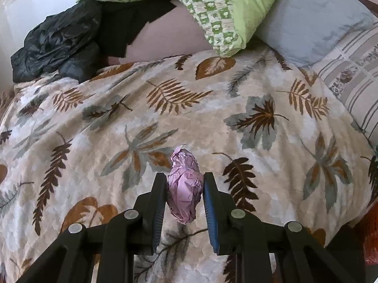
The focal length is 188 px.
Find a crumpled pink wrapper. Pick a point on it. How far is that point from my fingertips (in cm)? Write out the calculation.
Where the fingertips would meet: at (184, 178), depth: about 13.1 cm
Crumpled pink wrapper: at (185, 189), depth: about 10.5 cm
Forward = object depth - fingertip depth = 10.5 - 13.1 = -2.6 cm
Right of the fingertips: about 0.1 cm
Down from the fingertips: about 0.0 cm
Total distance = sqrt(forward^2 + right^2 + down^2) = sqrt((-2.6)^2 + 0.1^2 + 0.0^2) = 2.6 cm
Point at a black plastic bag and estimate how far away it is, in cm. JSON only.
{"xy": [57, 45], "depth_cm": 50.6}
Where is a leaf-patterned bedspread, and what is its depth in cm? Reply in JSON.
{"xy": [124, 116], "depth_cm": 42.1}
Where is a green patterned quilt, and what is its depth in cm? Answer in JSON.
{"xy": [210, 3], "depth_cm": 53.6}
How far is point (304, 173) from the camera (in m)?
0.269
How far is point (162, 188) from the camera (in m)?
0.102
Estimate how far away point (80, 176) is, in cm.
31.3
